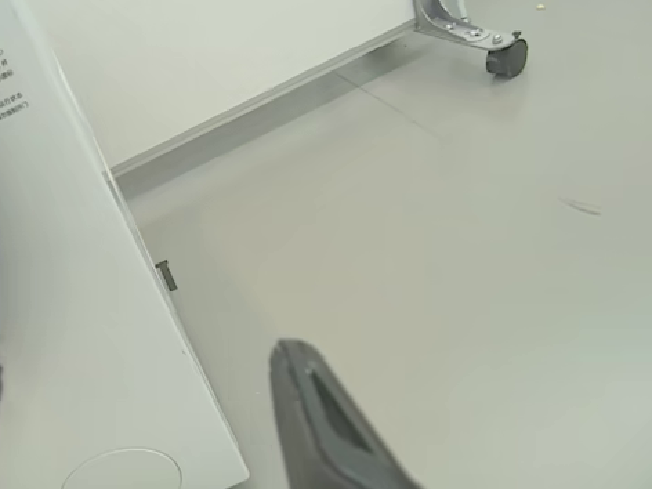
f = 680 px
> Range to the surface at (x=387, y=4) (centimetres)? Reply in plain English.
From the viewpoint of this photo, the surface at (x=387, y=4) is 120.9 cm away.
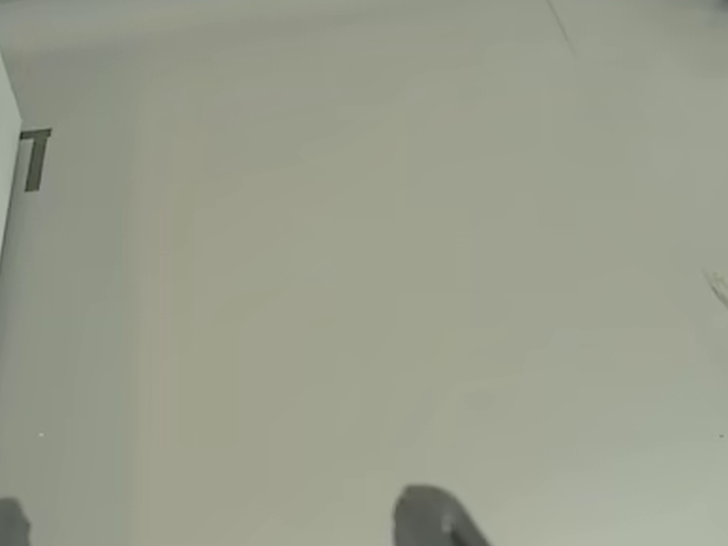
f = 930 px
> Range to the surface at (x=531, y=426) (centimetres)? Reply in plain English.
From the viewpoint of this photo, the surface at (x=531, y=426) is 54.0 cm away.
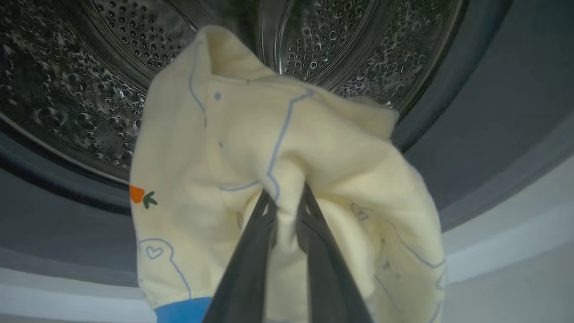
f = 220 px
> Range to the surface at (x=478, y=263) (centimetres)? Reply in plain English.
From the viewpoint of this photo, the surface at (x=478, y=263) is 17.6 cm away.
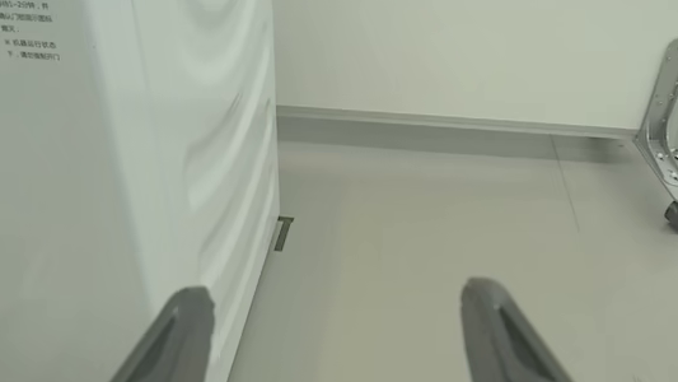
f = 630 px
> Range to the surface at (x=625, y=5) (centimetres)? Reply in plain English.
From the viewpoint of this photo, the surface at (x=625, y=5) is 94.2 cm away.
